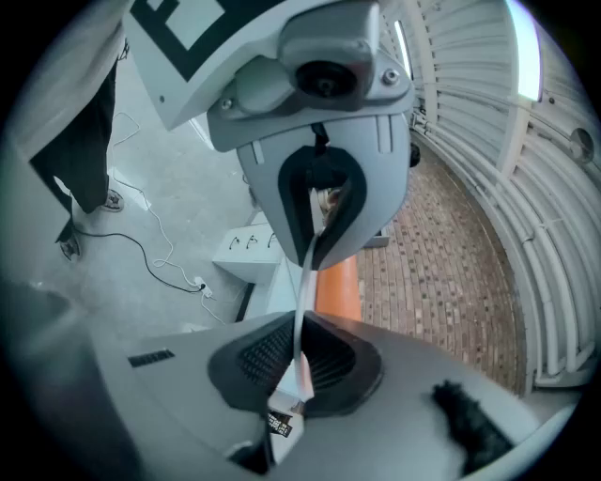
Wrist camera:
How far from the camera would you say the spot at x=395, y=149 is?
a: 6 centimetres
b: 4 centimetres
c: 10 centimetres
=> a: 6 centimetres
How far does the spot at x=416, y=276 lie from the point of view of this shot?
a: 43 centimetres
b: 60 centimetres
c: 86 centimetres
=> c: 86 centimetres
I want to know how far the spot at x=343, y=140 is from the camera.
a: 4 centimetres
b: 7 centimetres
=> b: 7 centimetres
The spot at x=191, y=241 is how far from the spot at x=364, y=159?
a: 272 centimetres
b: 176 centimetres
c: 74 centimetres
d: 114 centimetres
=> d: 114 centimetres
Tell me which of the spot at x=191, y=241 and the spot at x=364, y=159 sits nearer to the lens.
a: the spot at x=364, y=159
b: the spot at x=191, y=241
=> a: the spot at x=364, y=159
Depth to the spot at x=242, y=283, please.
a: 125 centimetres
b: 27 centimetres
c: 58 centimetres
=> a: 125 centimetres
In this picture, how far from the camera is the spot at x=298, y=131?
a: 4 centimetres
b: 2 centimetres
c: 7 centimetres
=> c: 7 centimetres
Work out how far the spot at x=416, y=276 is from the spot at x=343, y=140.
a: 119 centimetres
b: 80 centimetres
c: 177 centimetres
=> a: 119 centimetres
